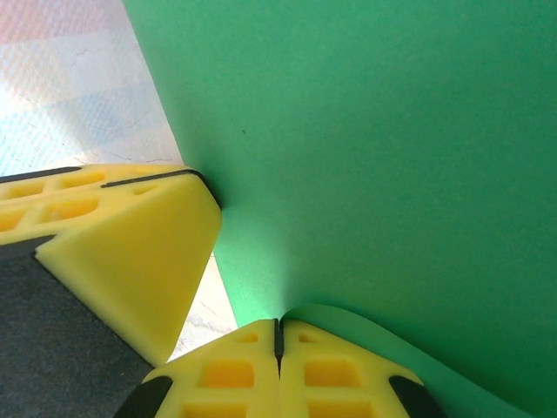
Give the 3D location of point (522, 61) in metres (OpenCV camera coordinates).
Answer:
(0.027, -0.016, 0.036)

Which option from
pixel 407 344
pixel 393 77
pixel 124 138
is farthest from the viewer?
pixel 124 138

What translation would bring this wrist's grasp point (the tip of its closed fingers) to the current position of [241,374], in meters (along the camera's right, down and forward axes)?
(-0.008, -0.001, -0.022)

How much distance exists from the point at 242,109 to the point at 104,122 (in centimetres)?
7.2

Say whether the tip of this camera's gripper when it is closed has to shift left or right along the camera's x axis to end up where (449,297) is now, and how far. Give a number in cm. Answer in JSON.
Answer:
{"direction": "right", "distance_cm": 2.8}

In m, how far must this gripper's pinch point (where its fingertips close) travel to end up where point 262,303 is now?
0.012

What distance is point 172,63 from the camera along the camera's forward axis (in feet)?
0.251

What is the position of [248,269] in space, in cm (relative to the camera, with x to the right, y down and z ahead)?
(-0.7, 1.7, 9.7)

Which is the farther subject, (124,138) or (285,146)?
(124,138)

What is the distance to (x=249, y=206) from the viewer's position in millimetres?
82

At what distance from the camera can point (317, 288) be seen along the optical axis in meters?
0.079

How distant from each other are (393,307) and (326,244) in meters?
0.018

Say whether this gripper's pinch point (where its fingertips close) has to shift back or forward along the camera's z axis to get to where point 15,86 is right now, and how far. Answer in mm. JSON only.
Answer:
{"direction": "forward", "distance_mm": 77}

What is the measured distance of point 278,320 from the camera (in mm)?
90

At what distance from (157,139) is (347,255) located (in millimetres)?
64

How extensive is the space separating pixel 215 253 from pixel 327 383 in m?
0.052

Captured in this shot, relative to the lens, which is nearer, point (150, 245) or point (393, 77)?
point (393, 77)

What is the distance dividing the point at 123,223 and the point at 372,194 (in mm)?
45

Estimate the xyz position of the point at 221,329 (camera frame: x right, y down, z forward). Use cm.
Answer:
(-2.1, 4.7, 13.5)

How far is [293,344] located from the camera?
0.075 metres

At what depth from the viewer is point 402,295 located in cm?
6.4

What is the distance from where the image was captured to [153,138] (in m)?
0.099

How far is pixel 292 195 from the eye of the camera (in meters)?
0.070

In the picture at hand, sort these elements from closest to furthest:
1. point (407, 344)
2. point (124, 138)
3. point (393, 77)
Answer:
point (393, 77) < point (407, 344) < point (124, 138)

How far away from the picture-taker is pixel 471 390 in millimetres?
61

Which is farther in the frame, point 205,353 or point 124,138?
point 124,138

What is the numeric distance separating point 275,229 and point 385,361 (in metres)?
0.036
